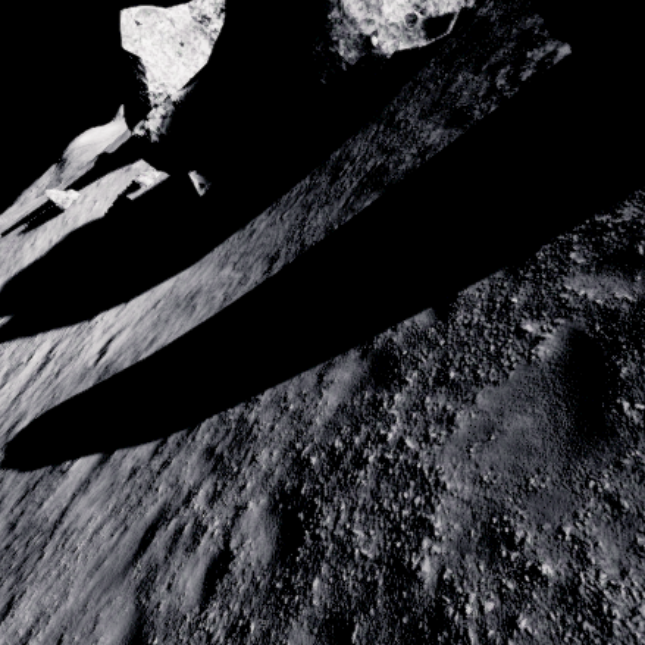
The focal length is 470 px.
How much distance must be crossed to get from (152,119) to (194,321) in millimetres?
8576

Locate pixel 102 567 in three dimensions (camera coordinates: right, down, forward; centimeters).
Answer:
(-311, 347, 647)

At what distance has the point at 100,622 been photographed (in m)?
5.51

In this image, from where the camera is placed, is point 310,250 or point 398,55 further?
point 398,55

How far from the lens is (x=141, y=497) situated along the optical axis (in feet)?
24.3

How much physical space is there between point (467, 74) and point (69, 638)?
46.2 feet

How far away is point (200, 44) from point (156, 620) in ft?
115

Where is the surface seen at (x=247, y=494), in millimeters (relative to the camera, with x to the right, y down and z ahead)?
(-921, 2116, 5669)

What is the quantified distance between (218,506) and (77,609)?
2.41m

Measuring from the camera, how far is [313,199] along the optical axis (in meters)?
14.3

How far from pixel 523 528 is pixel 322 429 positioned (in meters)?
2.89

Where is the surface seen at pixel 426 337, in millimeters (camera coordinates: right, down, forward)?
(1256, 188, 5676)

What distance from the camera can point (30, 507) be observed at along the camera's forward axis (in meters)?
9.98

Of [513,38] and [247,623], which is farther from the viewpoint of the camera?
[513,38]

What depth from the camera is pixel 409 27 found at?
13.9 metres

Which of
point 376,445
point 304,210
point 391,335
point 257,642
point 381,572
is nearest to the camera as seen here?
point 381,572

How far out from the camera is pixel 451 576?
3.19 metres

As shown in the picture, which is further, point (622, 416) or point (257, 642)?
point (257, 642)

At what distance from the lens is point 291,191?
54.4 feet

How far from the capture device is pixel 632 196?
5.03 meters

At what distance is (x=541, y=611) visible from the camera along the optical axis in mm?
2660

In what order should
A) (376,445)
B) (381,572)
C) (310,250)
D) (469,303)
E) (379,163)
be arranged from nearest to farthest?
1. (381,572)
2. (376,445)
3. (469,303)
4. (310,250)
5. (379,163)

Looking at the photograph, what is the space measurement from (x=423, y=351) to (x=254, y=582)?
3.04 m
